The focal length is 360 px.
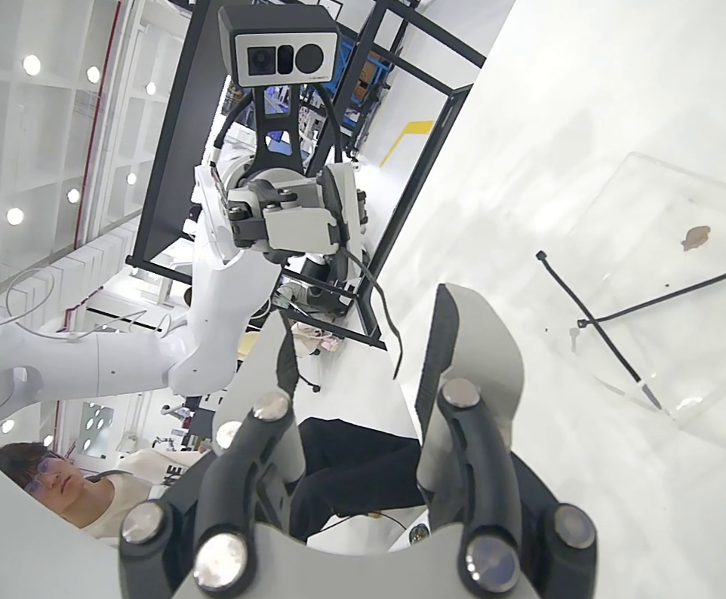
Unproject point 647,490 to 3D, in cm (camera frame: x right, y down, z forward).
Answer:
(13.2, 8.9, 16.7)

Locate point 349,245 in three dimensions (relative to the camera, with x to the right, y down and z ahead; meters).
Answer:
(-0.008, -0.029, 0.193)

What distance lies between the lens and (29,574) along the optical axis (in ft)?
1.00

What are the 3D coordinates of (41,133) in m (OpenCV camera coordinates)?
(-2.506, -1.282, 2.775)

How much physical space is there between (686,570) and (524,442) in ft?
0.34

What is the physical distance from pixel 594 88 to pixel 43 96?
147.74 inches

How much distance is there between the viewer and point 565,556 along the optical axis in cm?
6.2

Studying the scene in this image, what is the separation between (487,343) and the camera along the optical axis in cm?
8.7

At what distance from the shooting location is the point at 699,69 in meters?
0.20

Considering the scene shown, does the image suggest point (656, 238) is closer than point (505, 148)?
Yes

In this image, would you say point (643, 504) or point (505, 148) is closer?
point (643, 504)

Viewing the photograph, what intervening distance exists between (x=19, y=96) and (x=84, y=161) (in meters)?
0.99

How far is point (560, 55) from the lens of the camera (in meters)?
0.34

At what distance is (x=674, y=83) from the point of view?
215 millimetres

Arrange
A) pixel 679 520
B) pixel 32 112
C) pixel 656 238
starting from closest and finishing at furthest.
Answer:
pixel 679 520 < pixel 656 238 < pixel 32 112

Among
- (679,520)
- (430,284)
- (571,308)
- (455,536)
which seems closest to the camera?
(455,536)

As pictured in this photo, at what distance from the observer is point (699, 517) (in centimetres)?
14.5

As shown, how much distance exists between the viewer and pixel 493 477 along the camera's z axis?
0.07m

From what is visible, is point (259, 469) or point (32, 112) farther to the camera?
point (32, 112)

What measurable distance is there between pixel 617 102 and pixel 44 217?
424.2cm

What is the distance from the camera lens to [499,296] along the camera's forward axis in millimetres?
310

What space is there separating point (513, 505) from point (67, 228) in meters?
4.58

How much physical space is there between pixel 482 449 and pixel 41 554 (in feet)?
1.48
